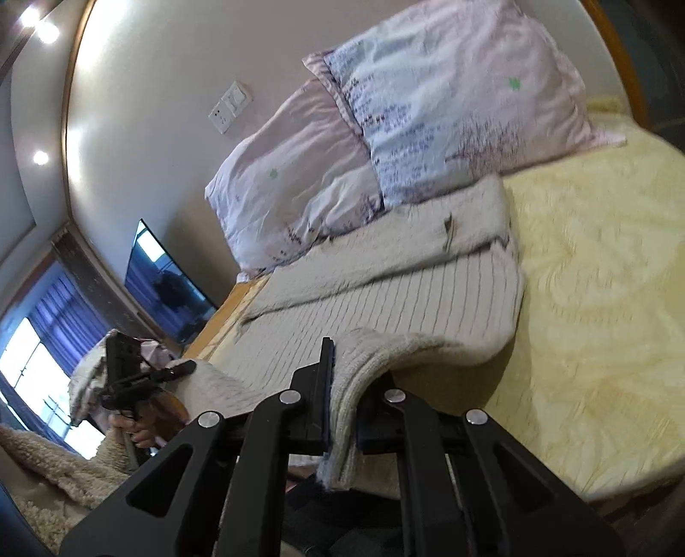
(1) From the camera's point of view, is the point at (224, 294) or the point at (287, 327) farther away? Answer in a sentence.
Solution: It would be the point at (224, 294).
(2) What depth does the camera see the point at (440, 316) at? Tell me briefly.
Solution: Estimated at 8.9 in.
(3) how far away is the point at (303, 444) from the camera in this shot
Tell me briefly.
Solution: About 2.7 in from the camera.
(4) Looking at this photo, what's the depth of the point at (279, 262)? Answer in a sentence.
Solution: I'd estimate 26.7 in.
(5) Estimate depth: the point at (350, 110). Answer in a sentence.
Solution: The camera is 17.5 in from the point at (350, 110).
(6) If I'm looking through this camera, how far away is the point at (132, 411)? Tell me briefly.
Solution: Roughly 9.8 in.
